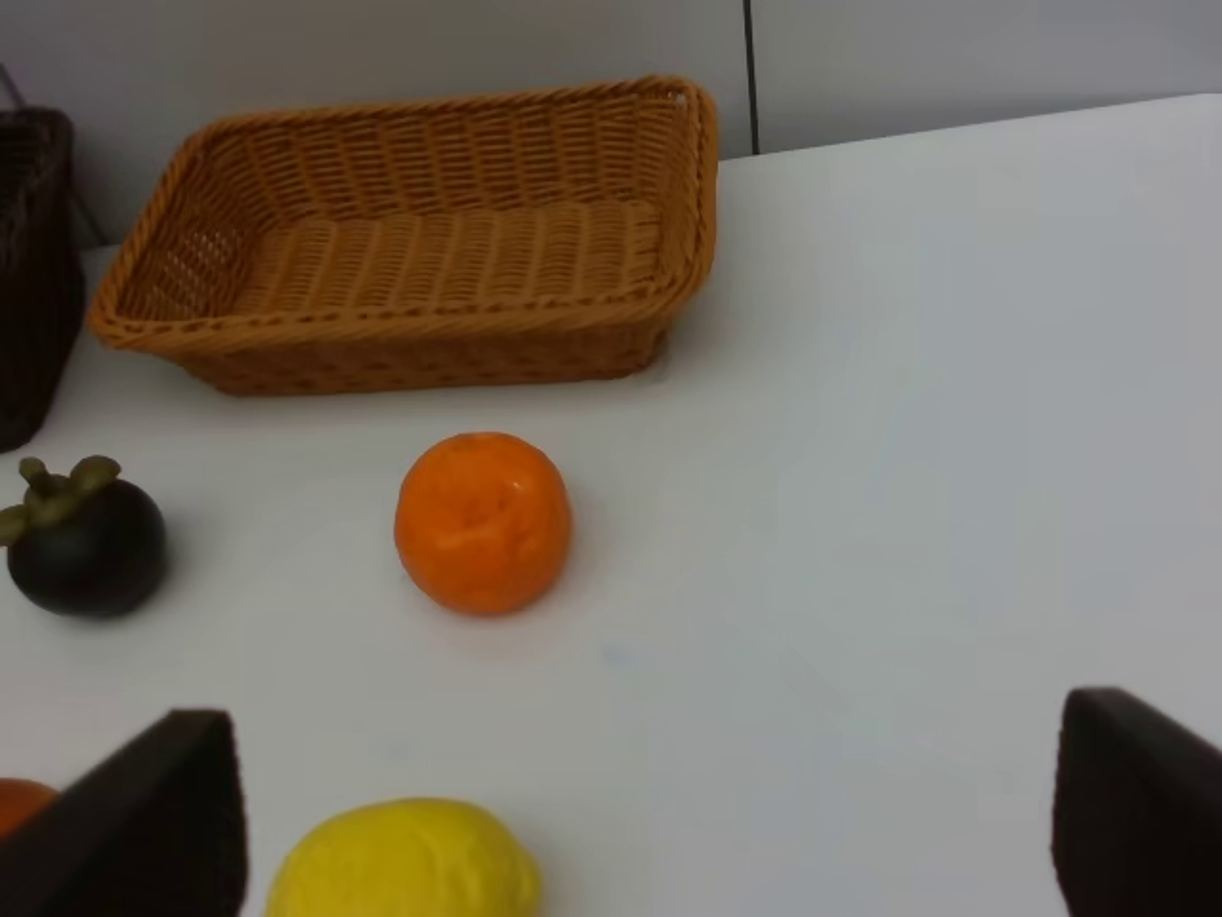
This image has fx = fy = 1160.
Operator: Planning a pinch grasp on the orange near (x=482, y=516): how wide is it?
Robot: About 2.7 inches.
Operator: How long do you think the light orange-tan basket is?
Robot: About 11.2 inches.
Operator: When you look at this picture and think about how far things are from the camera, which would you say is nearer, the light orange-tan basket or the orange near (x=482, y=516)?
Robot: The orange.
